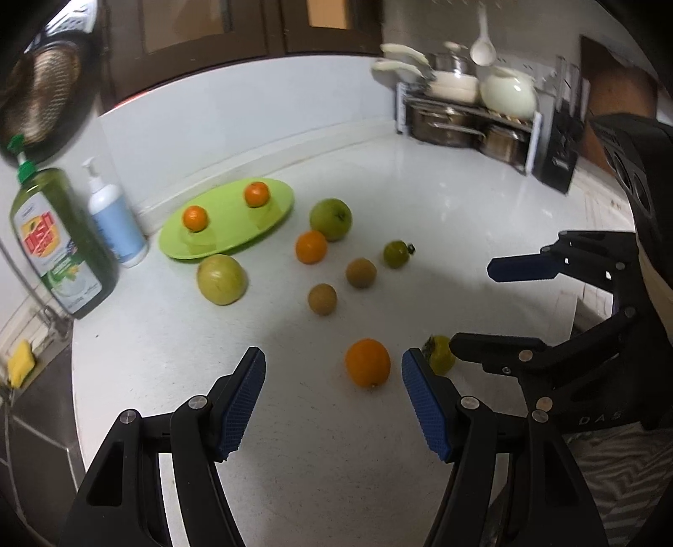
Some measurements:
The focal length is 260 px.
(1) Give the 3D distance separating the surface at (392, 358) and the surface at (261, 371).
A: 0.056 m
B: 0.026 m
C: 0.012 m
D: 0.119 m
Solution: D
(2) what depth is the surface at (385, 472) at
A: 0.136 m
B: 0.264 m
Solution: A
(3) Taking 0.3 m as the threshold, is the surface at (481, 101) beyond it from the camera?
A: Yes
B: No
Solution: A
(4) Which one's further back, the surface at (374, 299) or the surface at (392, 358)?
A: the surface at (392, 358)
B: the surface at (374, 299)
Solution: B
(5) I want the one farther from the camera, the surface at (486, 249) or the surface at (261, 371).
A: the surface at (261, 371)
B: the surface at (486, 249)
Solution: B
(6) What distance is the surface at (318, 366) from the camera at?
A: 0.198 m
B: 0.093 m
C: 0.421 m
Solution: A
(7) How far are the surface at (481, 101) and the surface at (374, 299) from each other?
A: 0.649 m
B: 1.280 m
Solution: A
